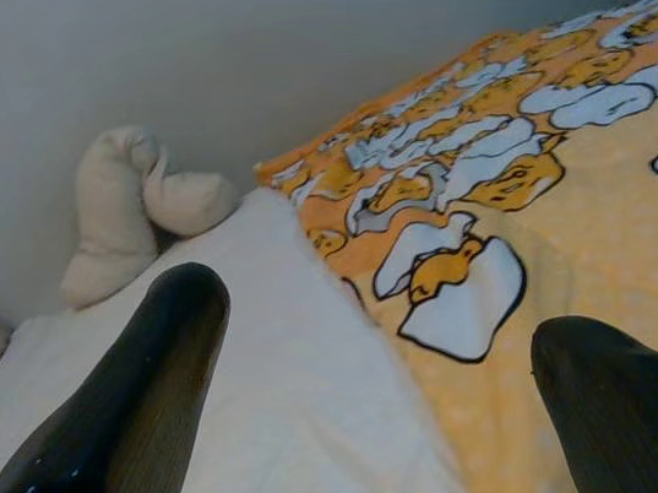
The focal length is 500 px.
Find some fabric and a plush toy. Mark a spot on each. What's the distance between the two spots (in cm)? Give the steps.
Fabric: at (533, 183), depth ≈ 55.8 cm
Plush toy: at (128, 184), depth ≈ 114.2 cm
Difference across the image ≈ 70.3 cm
Depth difference = 114.2 - 55.8 = 58.4 cm
Straight-line distance = √(difference across the image² + depth difference²) = √(70.3² + 58.4²) = 91.4 cm
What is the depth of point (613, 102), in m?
0.627
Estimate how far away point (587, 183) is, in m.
0.500
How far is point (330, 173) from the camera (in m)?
0.934
